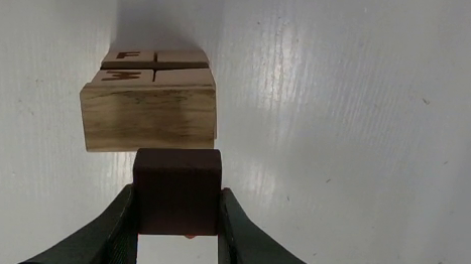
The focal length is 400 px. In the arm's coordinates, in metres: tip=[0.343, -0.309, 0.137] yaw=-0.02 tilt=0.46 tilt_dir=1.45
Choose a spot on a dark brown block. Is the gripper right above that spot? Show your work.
Dark brown block: at (179, 182)
Going straight down, the gripper lands at: (180, 194)
Offset right in the image ≈ -0.001 m
Offset up in the image ≈ 0.012 m
Image right, in the arm's axes = (cos(yaw), sin(yaw)) = (cos(-0.02), sin(-0.02)) = (1.000, -0.020)
Image up, in the arm's axes = (-sin(yaw), cos(yaw)) = (0.020, 1.000)
Move = offset right × image right + offset up × image up = -0.001 × (1.000, -0.020) + 0.012 × (0.020, 1.000) = (-0.001, 0.012) m
Target = tip + move = (0.343, -0.309) + (-0.001, 0.012) = (0.342, -0.297) m
Distance to move = √((-0.001)² + 0.012²) = 0.012 m
Lined up (within 0.02 m)? 0.012 < 0.02, so yes
